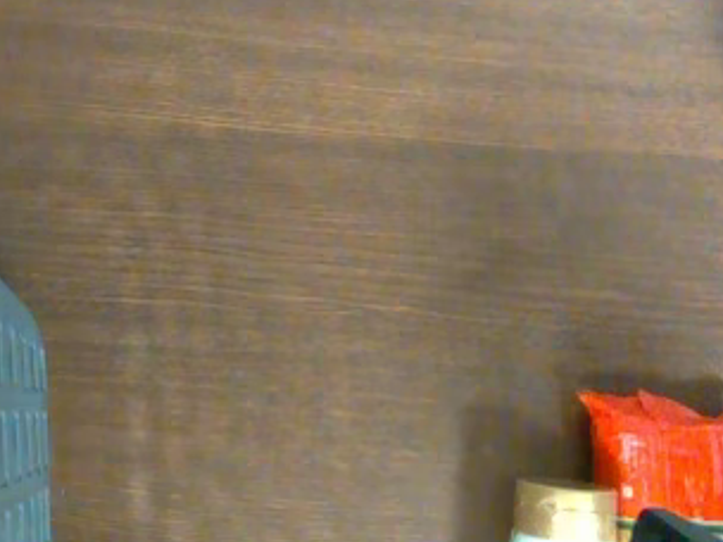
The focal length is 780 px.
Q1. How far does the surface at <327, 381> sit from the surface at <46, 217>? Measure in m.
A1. 0.187 metres.

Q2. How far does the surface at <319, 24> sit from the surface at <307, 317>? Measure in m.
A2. 0.178 metres.

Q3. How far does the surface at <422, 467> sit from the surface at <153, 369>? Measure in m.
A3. 0.157 metres.

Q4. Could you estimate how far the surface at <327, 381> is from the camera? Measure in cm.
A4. 43.1 centimetres.

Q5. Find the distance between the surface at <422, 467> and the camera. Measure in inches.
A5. 16.9 inches.

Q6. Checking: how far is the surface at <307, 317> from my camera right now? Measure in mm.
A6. 436 millimetres.

